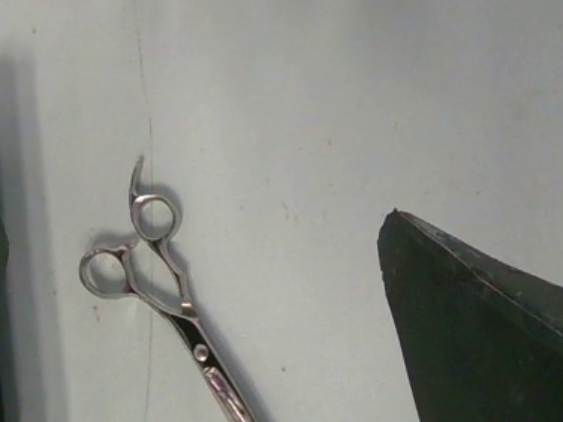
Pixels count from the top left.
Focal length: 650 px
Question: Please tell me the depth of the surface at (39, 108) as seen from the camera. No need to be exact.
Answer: 0.34 m.

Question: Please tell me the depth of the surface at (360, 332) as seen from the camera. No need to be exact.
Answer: 0.28 m.

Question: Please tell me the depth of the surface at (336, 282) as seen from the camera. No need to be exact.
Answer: 0.29 m.

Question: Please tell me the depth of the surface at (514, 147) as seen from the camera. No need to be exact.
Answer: 0.28 m.

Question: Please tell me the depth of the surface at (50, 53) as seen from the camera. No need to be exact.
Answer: 0.35 m.

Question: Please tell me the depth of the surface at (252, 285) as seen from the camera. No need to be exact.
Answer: 0.30 m.

